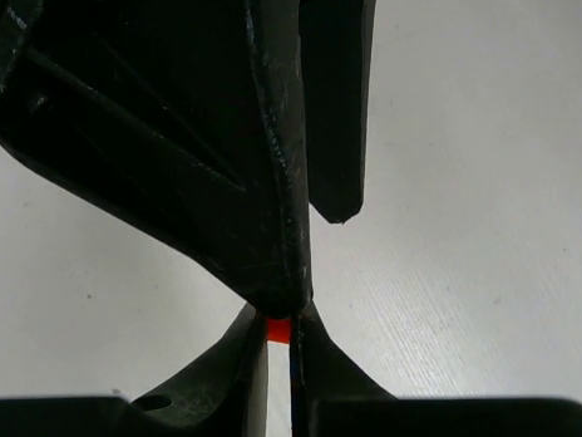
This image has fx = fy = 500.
From the camera's point of view, is point (292,214) more than 20 centimeters away? (yes/no)
Answer: No.
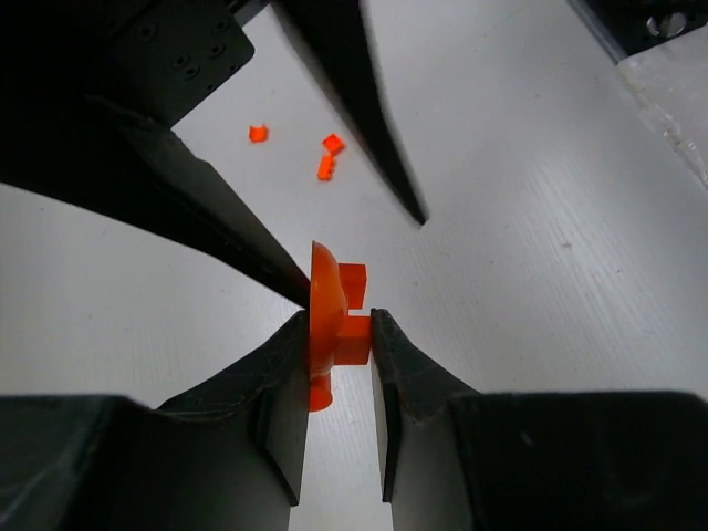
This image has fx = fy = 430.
From the camera's point of view, is point (363,278) more than 9 centimeters away? (yes/no)
Answer: Yes.
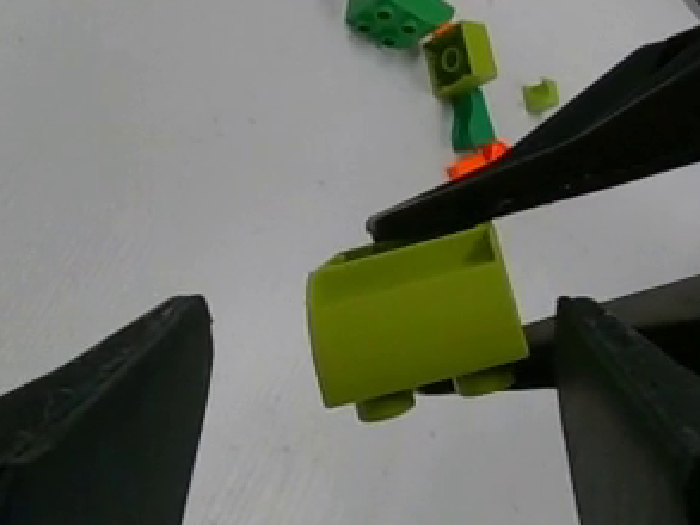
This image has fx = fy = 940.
From the camera's point of view, is point (495,306) more than 20 centimeters away? (yes/no)
Answer: No.
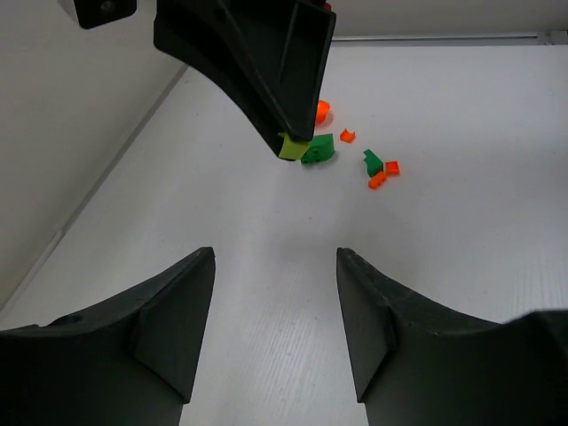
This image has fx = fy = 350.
From the camera's point of view, is point (201,100) more than 90 centimeters away? (yes/no)
Answer: No.
